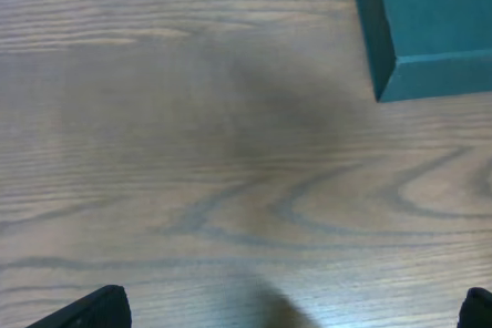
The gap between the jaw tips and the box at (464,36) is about 316 mm.
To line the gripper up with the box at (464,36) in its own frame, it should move 154 mm right and 46 mm up.
